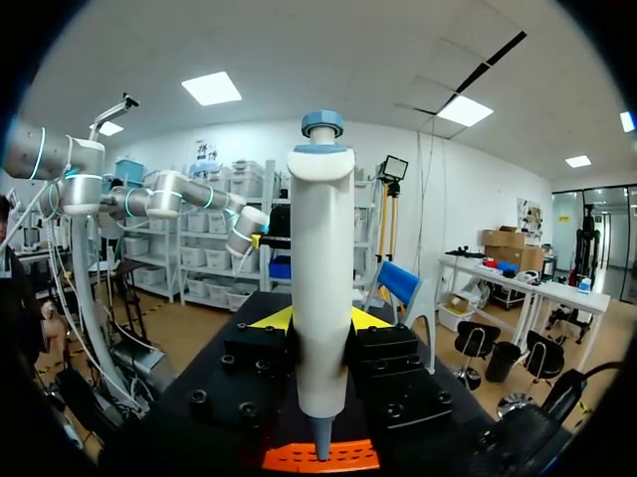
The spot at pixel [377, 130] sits 8.9 feet from the camera.
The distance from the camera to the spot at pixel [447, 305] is 6.8 feet.
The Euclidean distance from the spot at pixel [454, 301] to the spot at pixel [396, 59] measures 8.5 feet.
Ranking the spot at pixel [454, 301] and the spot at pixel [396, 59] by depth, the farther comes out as the spot at pixel [454, 301].
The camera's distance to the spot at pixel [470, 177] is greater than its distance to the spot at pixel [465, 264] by 2.6 feet.
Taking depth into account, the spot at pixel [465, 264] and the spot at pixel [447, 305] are 1.8 feet apart.
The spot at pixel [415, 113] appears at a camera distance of 7.4 feet.
